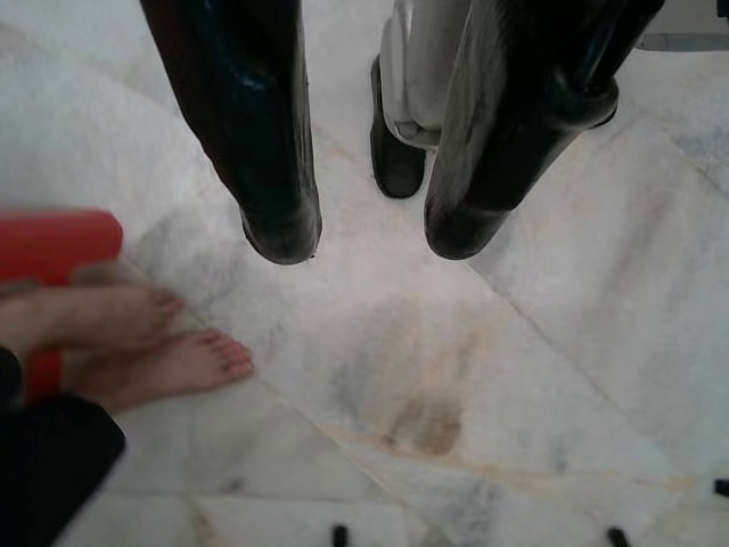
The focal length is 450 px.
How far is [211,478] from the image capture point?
0.657 m

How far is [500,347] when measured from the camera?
2.105 ft

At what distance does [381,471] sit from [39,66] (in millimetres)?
742

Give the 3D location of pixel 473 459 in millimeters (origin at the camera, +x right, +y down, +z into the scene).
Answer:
(157, 266, 656)

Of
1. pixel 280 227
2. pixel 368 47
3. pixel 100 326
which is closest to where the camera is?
pixel 280 227

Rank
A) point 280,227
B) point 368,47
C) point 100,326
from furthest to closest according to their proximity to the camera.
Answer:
point 368,47 → point 100,326 → point 280,227

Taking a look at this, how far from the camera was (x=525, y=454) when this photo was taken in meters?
0.655

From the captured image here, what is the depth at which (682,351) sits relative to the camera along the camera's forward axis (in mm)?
641

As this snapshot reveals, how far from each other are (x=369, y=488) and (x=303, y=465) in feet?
0.338

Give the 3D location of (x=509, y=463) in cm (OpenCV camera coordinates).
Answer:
(21.1, 27.2, 65.6)

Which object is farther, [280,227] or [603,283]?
[603,283]

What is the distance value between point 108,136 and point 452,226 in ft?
2.206

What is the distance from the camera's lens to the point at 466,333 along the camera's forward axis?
64.0 centimetres

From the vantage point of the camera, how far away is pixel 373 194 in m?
0.620

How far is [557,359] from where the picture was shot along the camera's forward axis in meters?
0.644

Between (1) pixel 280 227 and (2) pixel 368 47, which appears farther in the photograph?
(2) pixel 368 47

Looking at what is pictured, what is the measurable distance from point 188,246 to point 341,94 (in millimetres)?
298

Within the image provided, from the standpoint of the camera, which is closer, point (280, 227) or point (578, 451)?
point (280, 227)

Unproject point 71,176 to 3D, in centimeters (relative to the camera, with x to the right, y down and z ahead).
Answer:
(-41.1, -14.2, 62.1)

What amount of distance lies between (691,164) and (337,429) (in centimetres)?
62.0

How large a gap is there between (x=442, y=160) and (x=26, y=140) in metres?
0.739

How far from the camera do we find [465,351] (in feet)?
2.108

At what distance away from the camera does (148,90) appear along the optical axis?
2.002 feet
